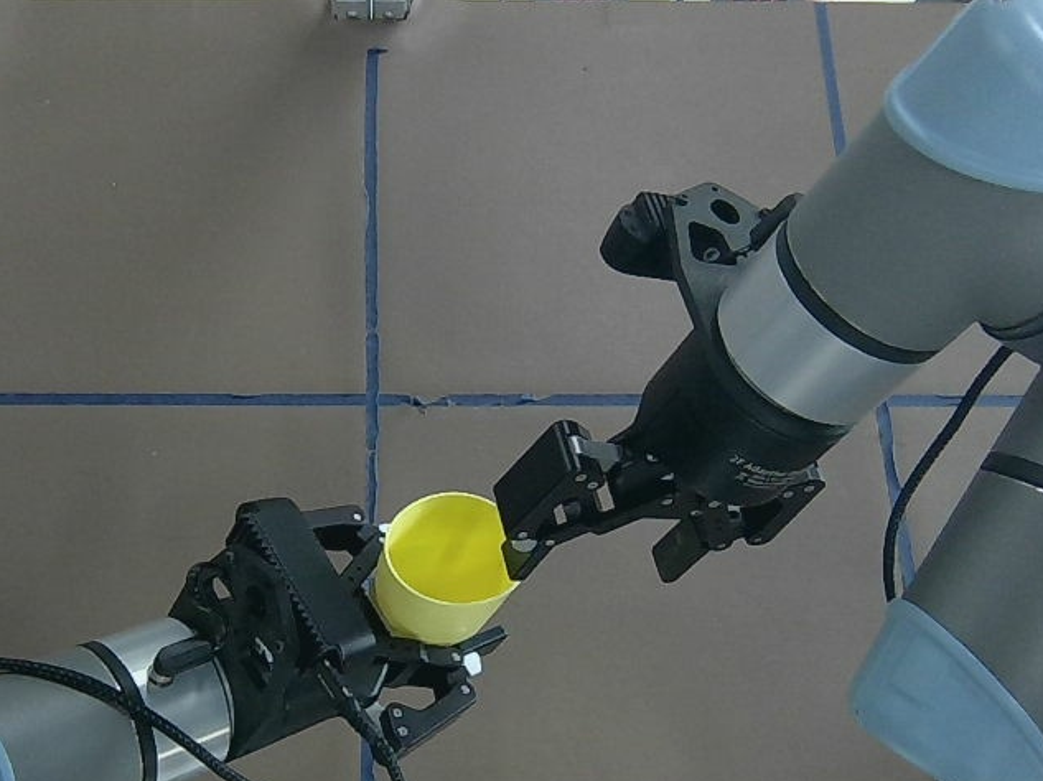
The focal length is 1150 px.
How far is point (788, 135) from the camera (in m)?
0.989
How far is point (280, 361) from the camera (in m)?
0.908
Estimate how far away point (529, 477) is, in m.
0.517
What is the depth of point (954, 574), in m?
0.403
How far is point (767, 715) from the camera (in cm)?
81.6
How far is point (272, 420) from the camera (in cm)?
89.1
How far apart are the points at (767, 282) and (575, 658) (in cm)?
43.9
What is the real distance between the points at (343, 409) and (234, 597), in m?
0.410
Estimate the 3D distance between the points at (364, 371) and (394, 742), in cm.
41.2
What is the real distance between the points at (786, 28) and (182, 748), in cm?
87.8
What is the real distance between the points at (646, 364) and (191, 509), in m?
0.371
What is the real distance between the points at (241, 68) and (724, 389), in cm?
72.1
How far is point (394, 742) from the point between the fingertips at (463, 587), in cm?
12.1
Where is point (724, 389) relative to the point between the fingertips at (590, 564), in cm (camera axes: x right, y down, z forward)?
2.8, -7.2, -14.8
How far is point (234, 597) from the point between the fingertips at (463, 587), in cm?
18.5
